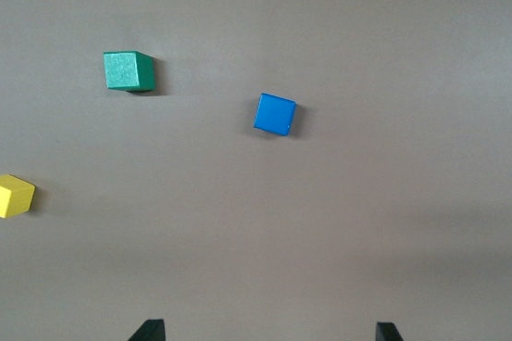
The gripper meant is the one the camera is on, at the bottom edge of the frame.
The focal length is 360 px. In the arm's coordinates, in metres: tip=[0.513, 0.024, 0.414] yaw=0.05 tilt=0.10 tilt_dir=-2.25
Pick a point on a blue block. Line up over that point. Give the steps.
Blue block: at (275, 111)
Where the gripper would land: (305, 188)
Error right in the image ~ -0.038 m
Error up in the image ~ 0.116 m
Image right, in the arm's axes = (cos(yaw), sin(yaw)) = (cos(0.05), sin(0.05)) = (0.999, 0.050)
Image up, in the arm's axes = (-sin(yaw), cos(yaw)) = (-0.050, 0.999)
Move = error right * image right + error up * image up = -0.038 * (0.999, 0.050) + 0.116 * (-0.050, 0.999) = (-0.044, 0.114) m
New position = tip + move = (0.513, 0.024) + (-0.044, 0.114) = (0.469, 0.138) m
Distance to move = sqrt((-0.044)**2 + 0.114**2) = 0.122 m
Lined up before moving (within 0.02 m)? 0.122 >= 0.02, so no
